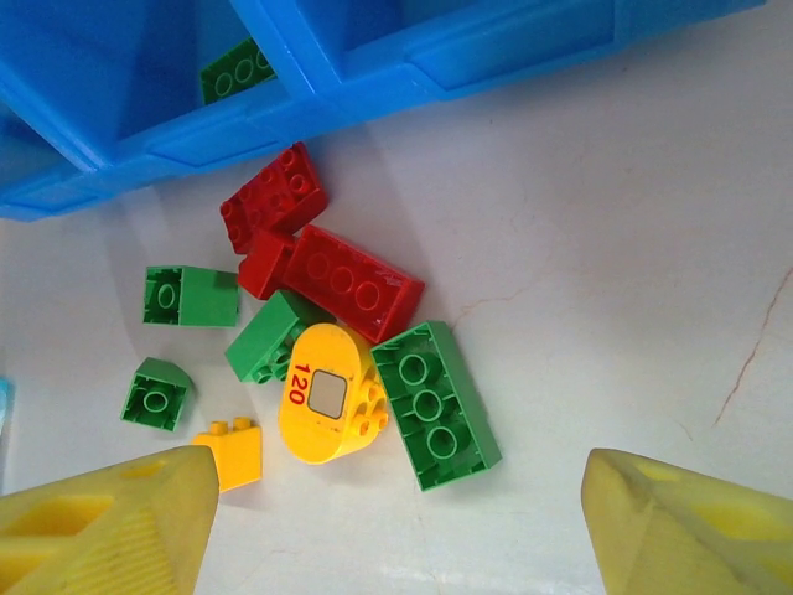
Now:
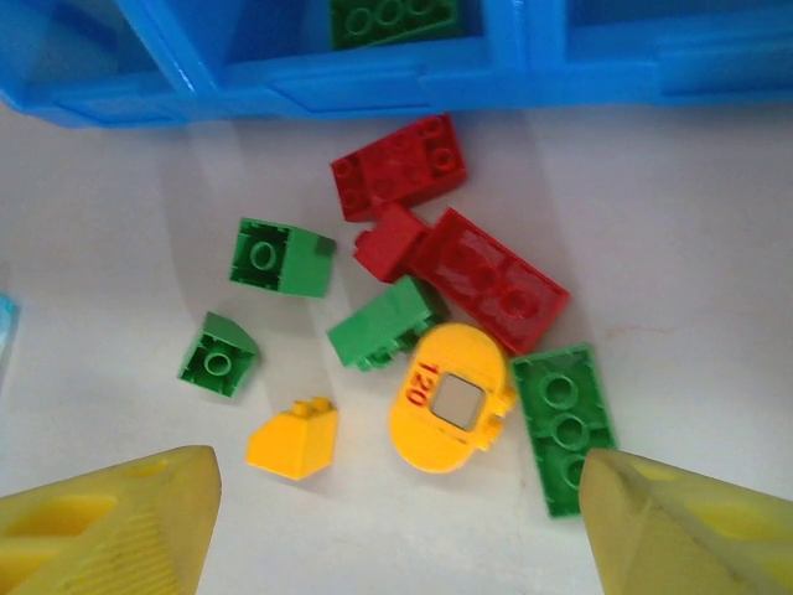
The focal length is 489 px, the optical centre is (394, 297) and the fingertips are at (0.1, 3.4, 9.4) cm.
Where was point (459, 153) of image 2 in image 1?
[313, 175]
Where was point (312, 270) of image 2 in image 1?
[213, 301]
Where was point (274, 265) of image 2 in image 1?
[174, 303]
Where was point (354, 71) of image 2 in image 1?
[203, 125]
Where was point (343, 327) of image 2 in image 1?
[235, 347]
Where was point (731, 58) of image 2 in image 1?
[477, 46]
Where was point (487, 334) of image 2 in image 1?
[348, 329]
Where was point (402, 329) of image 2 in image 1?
[280, 338]
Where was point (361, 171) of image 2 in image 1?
[242, 209]
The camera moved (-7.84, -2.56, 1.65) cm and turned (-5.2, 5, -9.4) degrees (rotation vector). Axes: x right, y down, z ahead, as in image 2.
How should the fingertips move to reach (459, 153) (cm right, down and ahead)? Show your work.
In image 1: (313, 175)
Lens distortion: small
Without the rotation = (313, 175) rotated by (5.2, -5, 9.4) degrees = (291, 108)
Disparity in x = 291 - 459 = -168 px
Pixels from centre = 291 - 394 = -103 px
Depth = (focal length * move right - pixels from centre * move ahead) / disparity = (489 * (-7.84) - (-103) * 1.65) / (-168) = (-3833.76 - (-169.95)) / (-168) = -3663.81 / (-168) = 21.8 cm
Right of the camera = (x - centre x) * depth / focal length = (459 - 394) * 21.8 / 489 = 2.9 cm
Down from the camera = (y - centre y) * depth / focal length = (153 - 297) * 21.8 / 489 = -6.4 cm
Offset = (right, down, depth) - fingertips = (2.9, -6.4, 21.8) - (0.1, 3.4, 9.4) = (2.8, -9.8, 12.4) cm
Is that point where the fingertips would close? no
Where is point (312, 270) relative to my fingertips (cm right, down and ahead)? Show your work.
In image 1: (213, 301)
Lens distortion: small
Without the rotation = (213, 301) rotated by (5.2, -5, 9.4) degrees = (167, 221)
Disparity in x = 167 - 312 = -145 px
Pixels from centre = 167 - 394 = -227 px
Depth = (focal length * move right - pixels from centre * move ahead) / disparity = (489 * (-7.84) - (-227) * 1.65) / (-145) = (-3833.76 - (-374.55)) / (-145) = -3459.21 / (-145) = 23.9 cm
Right of the camera = (x - centre x) * depth / focal length = (312 - 394) * 23.9 / 489 = -4.0 cm
Down from the camera = (y - centre y) * depth / focal length = (270 - 297) * 23.9 / 489 = -1.3 cm
Offset = (right, down, depth) - fingertips = (-4.0, -1.3, 23.9) - (0.1, 3.4, 9.4) = (-4.1, -4.7, 14.5) cm
Is that point where the fingertips would close? no
